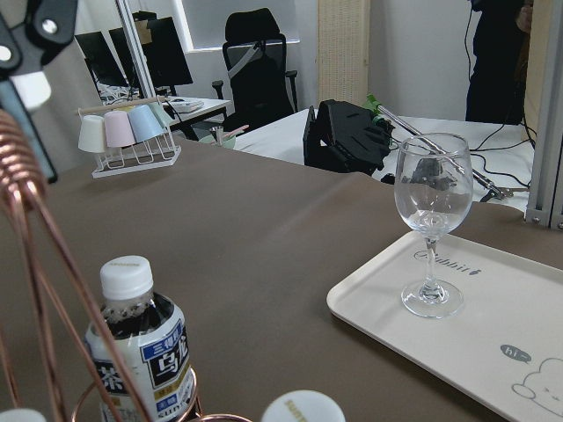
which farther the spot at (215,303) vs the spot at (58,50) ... the spot at (215,303)
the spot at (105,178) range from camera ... 109.8 centimeters
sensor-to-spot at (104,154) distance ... 116.9 centimeters
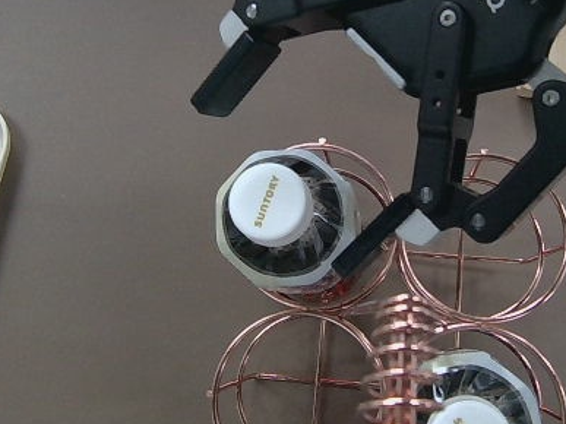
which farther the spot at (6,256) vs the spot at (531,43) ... the spot at (6,256)
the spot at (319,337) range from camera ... 45.7 centimeters
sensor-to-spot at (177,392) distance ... 45.6 centimeters
